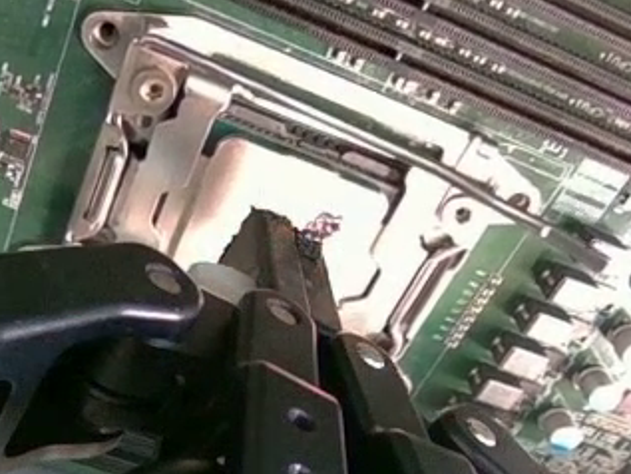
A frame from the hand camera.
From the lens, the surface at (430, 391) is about twenty centimetres away.
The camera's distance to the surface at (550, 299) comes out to nineteen centimetres.
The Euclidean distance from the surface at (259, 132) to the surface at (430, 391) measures eight centimetres.
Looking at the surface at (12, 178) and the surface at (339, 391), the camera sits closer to the surface at (339, 391).
